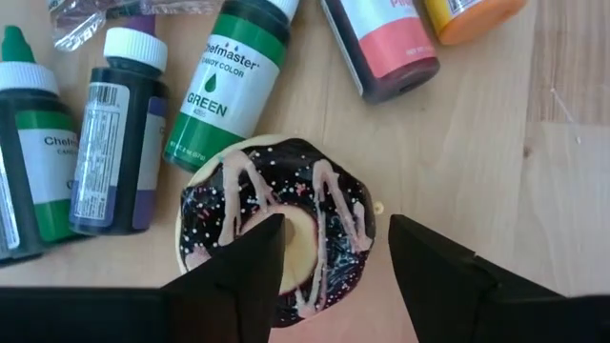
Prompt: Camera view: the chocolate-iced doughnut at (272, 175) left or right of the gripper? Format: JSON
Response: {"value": "left"}

